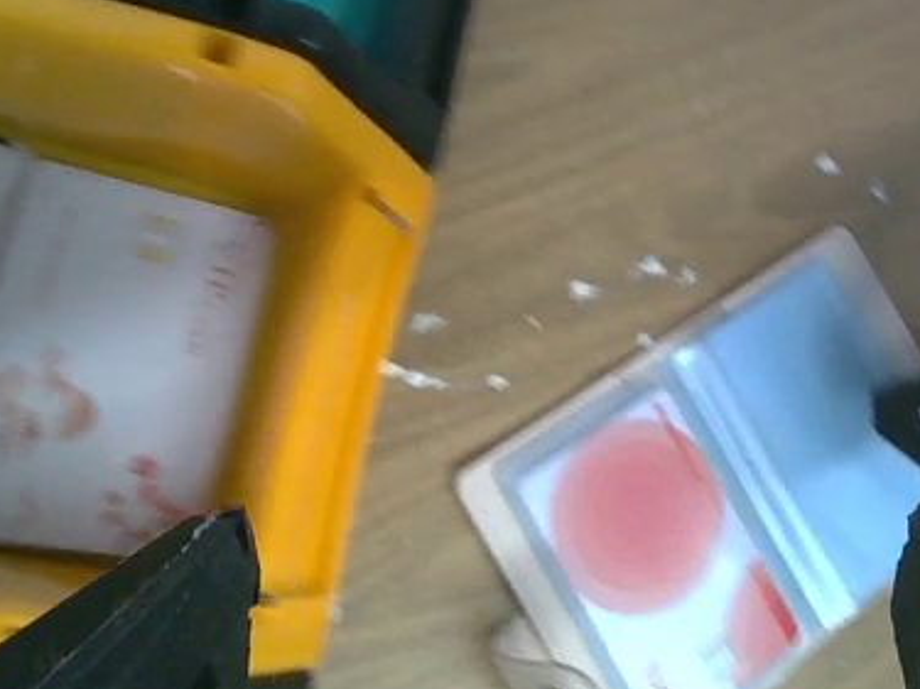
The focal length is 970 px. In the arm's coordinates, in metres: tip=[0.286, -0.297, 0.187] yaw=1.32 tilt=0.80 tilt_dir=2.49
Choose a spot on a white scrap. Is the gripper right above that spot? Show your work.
White scrap: at (418, 376)
Going straight down, the gripper lands at: (348, 533)
Offset right in the picture ≈ 0.024 m
Offset up in the picture ≈ 0.041 m
Picture right, in the arm's axes = (cos(yaw), sin(yaw)) = (cos(1.32), sin(1.32)) = (0.248, 0.969)
Picture up, in the arm's axes = (-sin(yaw), cos(yaw)) = (-0.969, 0.248)
Move = offset right * picture right + offset up * picture up = 0.024 * (0.248, 0.969) + 0.041 * (-0.969, 0.248) = (-0.034, 0.033) m
New position = tip + move = (0.286, -0.297) + (-0.034, 0.033) = (0.252, -0.264) m
Distance to move = sqrt((-0.034)^2 + 0.033^2) = 0.047 m
Lined up (within 0.02 m)? 0.047 >= 0.02, so no
